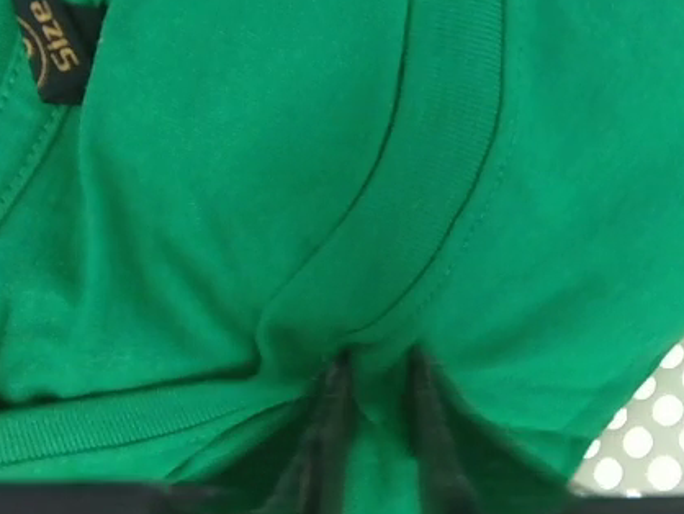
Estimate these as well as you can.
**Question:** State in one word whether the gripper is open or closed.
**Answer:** Closed

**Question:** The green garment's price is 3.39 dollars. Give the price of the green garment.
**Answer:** 3.39 dollars

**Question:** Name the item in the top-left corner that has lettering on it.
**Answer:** A black clothing tag

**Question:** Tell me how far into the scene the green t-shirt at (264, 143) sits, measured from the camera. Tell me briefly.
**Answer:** Somewhere near 4.5 inches.

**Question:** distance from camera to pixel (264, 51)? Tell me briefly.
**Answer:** 4.4 inches from the camera.

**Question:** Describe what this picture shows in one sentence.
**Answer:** A close-up of a green shirt with a ribbed neckline and a black tag, with blurry dark gripper tips at the bottom and a white-dotted grey surface at the lower right.

